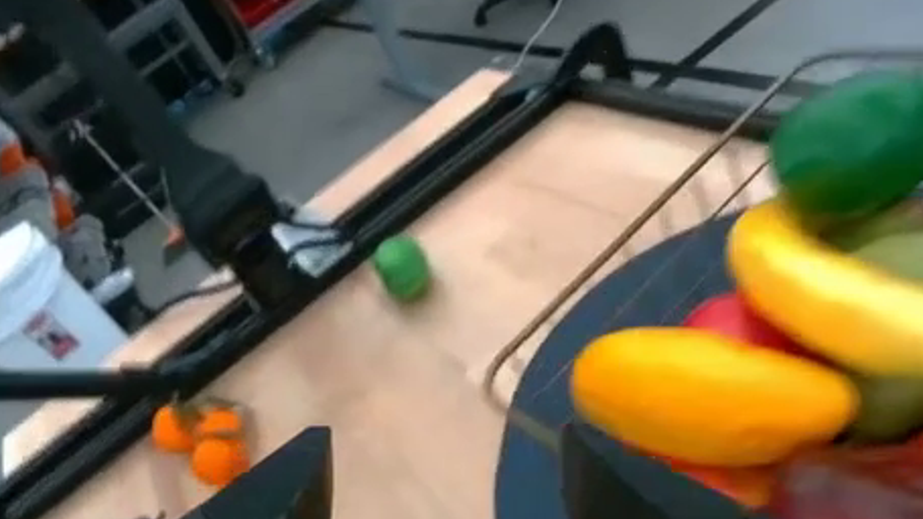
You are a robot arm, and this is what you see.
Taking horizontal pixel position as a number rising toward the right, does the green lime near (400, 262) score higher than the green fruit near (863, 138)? no
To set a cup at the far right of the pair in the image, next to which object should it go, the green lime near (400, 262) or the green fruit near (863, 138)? the green fruit
